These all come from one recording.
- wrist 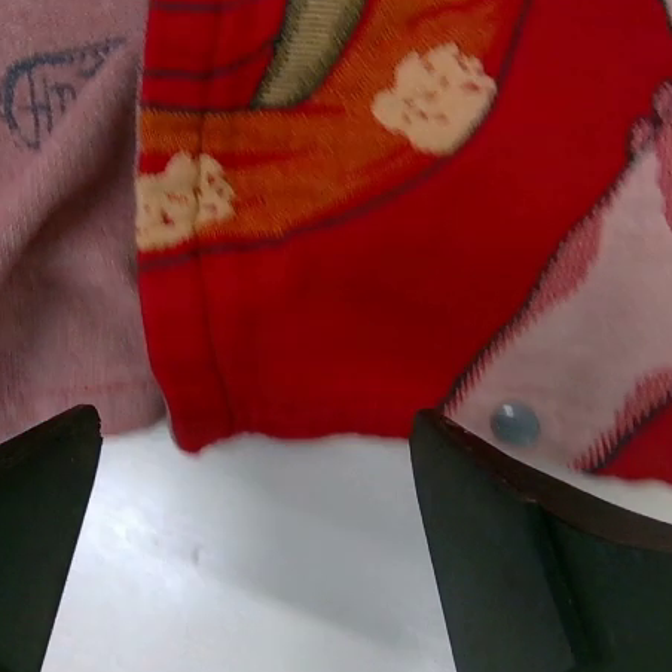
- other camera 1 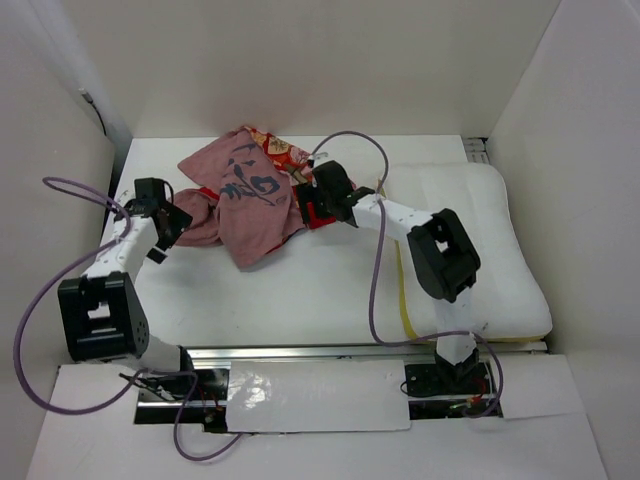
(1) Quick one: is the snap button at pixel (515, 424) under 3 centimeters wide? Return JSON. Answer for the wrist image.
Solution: {"value": true}
